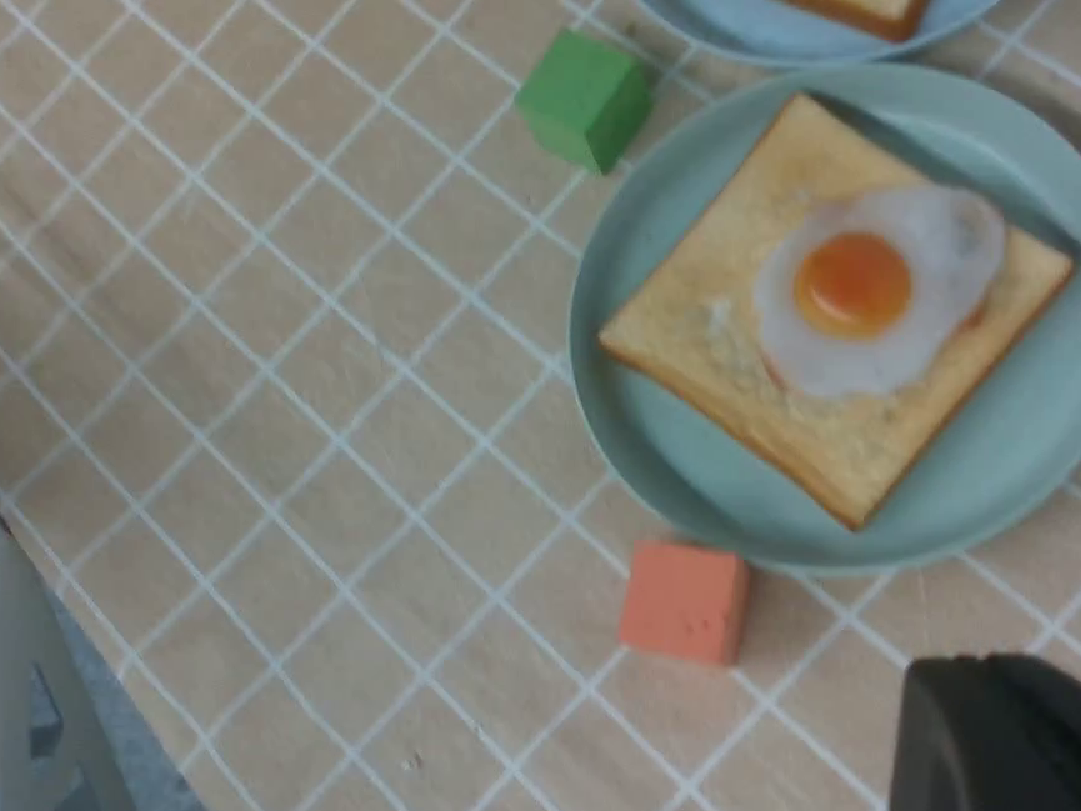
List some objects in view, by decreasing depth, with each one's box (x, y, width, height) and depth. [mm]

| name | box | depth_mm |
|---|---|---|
| green block | [515, 30, 136, 144] | 423 |
| bread slice | [600, 95, 472, 435] | 405 |
| fried egg | [754, 185, 252, 212] | 381 |
| orange block | [619, 541, 130, 125] | 365 |

